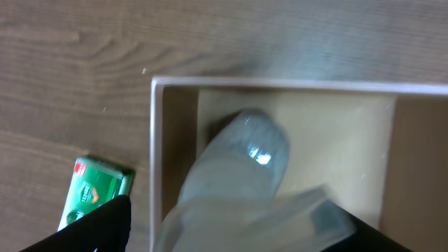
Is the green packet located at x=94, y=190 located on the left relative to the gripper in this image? Yes
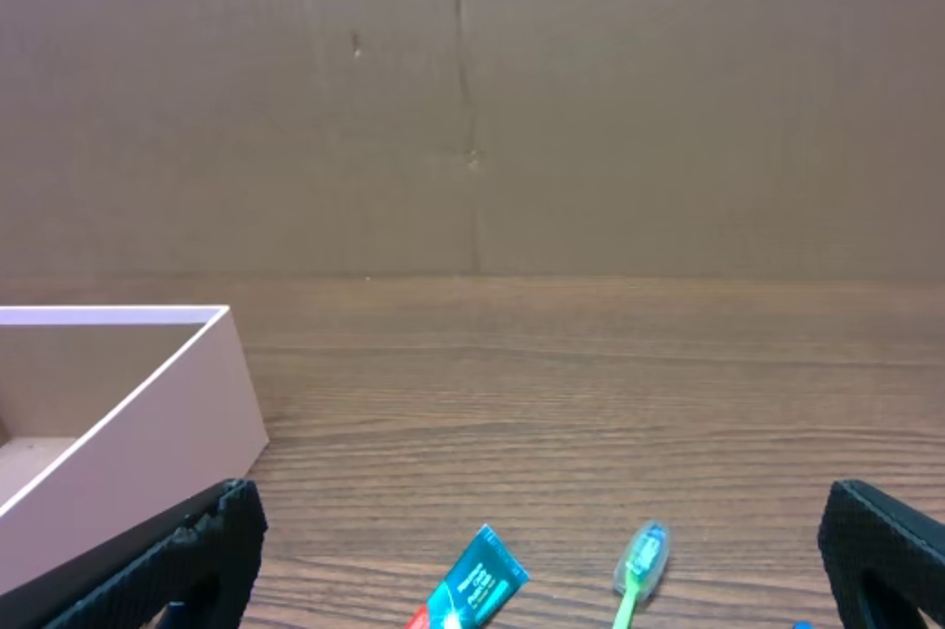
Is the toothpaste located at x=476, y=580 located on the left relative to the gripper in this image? Yes
